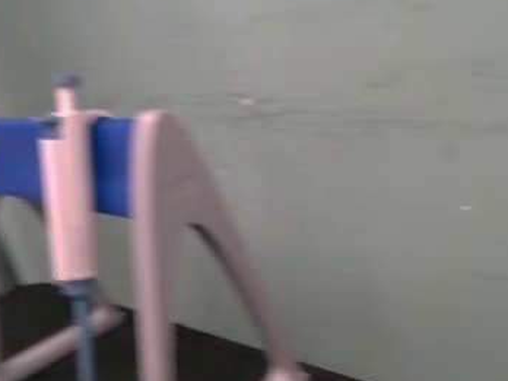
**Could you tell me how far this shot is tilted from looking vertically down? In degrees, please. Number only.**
71

